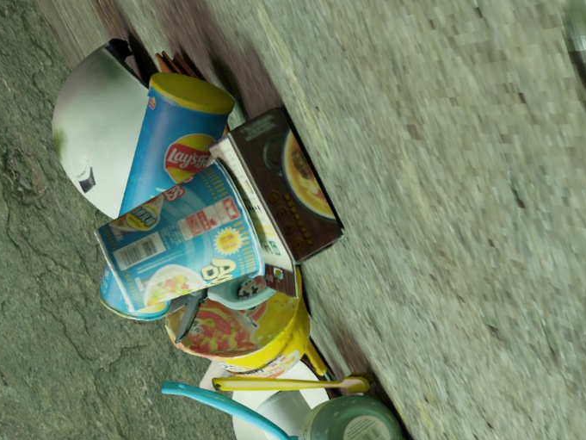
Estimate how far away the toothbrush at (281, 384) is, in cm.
76.1
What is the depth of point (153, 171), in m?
0.658
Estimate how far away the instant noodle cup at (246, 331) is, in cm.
80.7
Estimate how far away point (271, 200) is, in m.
0.570
